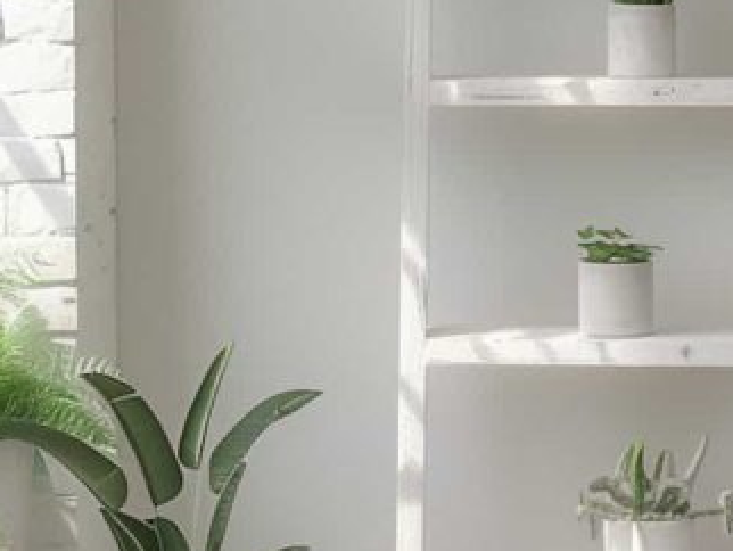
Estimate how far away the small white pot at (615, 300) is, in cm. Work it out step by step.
Edge pixels: (616, 262), (616, 341)
True span ≈ 10.7 cm
Span in the image = 341 - 262 = 79 px
Focal length ≈ 2620 px
Distance from the camera = focal length · true span / span in the image = 2620 · 10.7 / 79 = 354.9 cm
